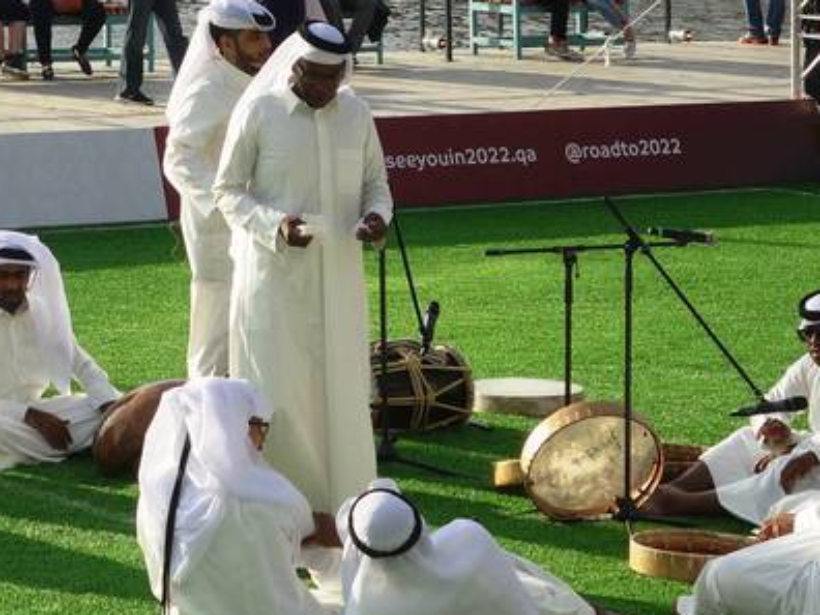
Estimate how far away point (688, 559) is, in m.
9.617
